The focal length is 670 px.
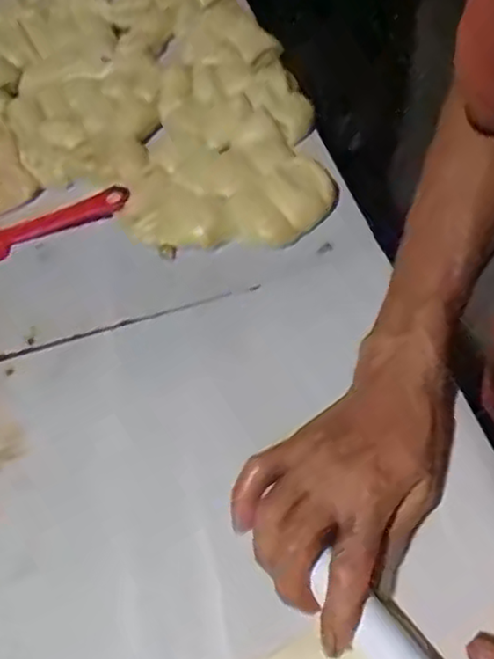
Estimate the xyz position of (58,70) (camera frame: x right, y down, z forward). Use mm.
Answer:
(-189, -257, 716)

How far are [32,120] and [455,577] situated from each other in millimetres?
549

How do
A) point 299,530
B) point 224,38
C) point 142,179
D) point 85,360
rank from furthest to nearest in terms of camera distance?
point 224,38 > point 142,179 > point 85,360 > point 299,530

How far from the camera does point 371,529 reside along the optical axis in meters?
0.32

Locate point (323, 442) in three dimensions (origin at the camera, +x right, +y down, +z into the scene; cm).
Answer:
(4.3, 6.3, 36.7)

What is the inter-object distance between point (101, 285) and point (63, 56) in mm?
337

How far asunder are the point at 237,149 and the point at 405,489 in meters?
0.35

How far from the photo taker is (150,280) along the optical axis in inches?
20.56

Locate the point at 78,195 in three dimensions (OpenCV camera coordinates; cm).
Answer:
(-14.2, -11.2, 59.0)

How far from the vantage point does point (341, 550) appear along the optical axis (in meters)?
0.32

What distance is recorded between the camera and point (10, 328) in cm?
51.2

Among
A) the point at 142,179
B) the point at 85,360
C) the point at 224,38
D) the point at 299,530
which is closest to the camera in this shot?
the point at 299,530

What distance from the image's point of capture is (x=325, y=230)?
1.749 feet

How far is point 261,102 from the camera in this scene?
2.033 ft

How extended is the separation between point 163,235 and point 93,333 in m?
0.10

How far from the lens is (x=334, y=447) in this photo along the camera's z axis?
360mm

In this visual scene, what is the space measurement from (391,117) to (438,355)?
345 millimetres

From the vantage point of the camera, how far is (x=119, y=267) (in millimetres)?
530

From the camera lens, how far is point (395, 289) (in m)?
0.41

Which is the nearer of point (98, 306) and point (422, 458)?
point (422, 458)

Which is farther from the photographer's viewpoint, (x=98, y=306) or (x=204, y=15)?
(x=204, y=15)

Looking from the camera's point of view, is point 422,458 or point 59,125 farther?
point 59,125

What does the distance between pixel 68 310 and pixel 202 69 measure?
0.30 meters
